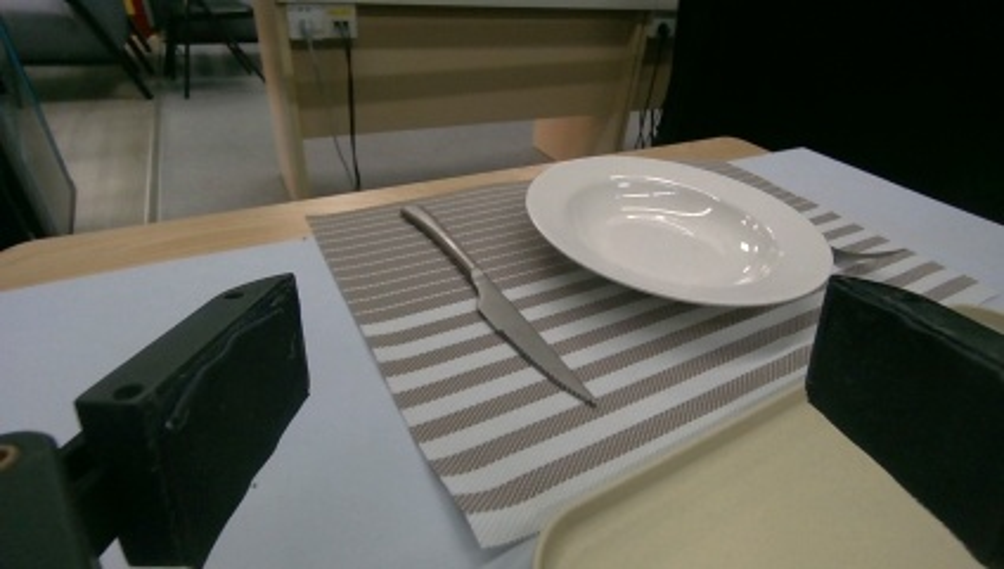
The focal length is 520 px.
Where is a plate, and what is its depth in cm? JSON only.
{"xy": [671, 228], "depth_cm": 41.9}
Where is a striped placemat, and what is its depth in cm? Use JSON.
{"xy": [678, 361], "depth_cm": 29.7}
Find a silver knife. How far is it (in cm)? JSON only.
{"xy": [496, 309], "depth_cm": 32.0}
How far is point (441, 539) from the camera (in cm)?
20.1
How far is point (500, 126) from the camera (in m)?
2.803
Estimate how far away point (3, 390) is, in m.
0.242
